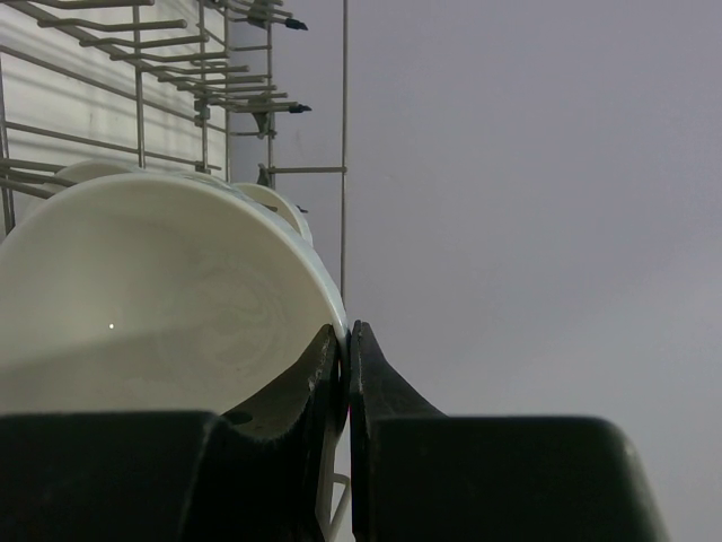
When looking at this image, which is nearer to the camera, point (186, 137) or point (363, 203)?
point (186, 137)

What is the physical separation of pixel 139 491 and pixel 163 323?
0.156 metres

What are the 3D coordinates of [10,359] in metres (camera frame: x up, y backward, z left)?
(-0.029, -0.147, 0.118)

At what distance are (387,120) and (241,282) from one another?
44.7cm

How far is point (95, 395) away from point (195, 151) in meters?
0.333

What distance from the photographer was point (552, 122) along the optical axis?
1.704 ft

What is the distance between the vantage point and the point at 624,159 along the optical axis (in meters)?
0.496

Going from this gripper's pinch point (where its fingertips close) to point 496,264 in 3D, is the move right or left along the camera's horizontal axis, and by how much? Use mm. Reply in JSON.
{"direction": "right", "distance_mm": 164}

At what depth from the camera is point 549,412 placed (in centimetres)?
50.3

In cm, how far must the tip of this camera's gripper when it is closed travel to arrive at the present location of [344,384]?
3.5

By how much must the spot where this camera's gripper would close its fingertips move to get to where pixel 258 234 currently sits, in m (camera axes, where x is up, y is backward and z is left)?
(0.032, 0.000, 0.030)

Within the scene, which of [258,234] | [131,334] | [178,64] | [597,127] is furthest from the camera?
[597,127]

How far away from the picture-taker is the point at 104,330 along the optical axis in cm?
16.7

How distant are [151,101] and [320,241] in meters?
0.252

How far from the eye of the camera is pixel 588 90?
1.678ft

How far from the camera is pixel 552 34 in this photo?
1.713ft

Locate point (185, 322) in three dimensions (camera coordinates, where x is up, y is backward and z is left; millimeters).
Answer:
(-19, -173, 69)

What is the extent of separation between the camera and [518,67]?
0.529m

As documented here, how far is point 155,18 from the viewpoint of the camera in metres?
0.379

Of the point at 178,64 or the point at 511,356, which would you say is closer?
the point at 178,64

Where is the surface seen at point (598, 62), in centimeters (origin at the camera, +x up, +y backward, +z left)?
(24.4, -51.0, -27.2)

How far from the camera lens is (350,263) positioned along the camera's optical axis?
0.566 metres

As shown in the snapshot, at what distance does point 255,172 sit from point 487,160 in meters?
0.273

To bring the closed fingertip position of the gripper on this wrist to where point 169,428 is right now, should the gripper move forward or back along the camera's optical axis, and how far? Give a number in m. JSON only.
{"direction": "back", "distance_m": 0.116}

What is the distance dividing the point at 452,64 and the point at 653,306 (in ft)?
1.192

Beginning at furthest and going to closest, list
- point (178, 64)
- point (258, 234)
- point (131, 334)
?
point (178, 64) → point (131, 334) → point (258, 234)
